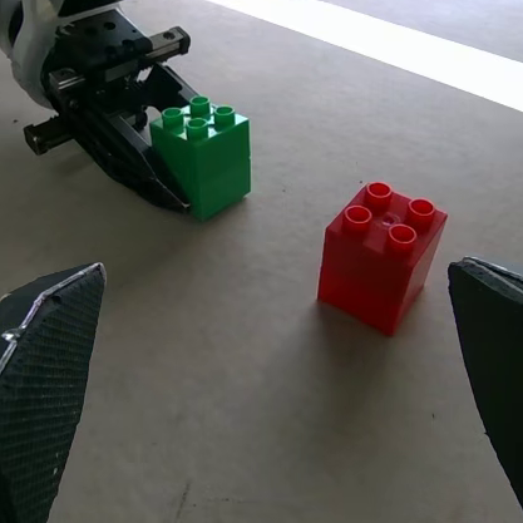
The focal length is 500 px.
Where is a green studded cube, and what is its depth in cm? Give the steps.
Location: (200, 139)
Edge pixels: (185, 107), (239, 200)
Size in pixels = sqrt((239 - 185)^2 + (200 - 107)^2) = 108 px
Physical size ≈ 4.8 cm
Depth = focal length * physical size / size in pixels = 500 * 4.8 / 108 = 22.2 cm
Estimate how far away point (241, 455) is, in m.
0.15
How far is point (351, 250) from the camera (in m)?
0.17
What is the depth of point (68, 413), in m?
0.08
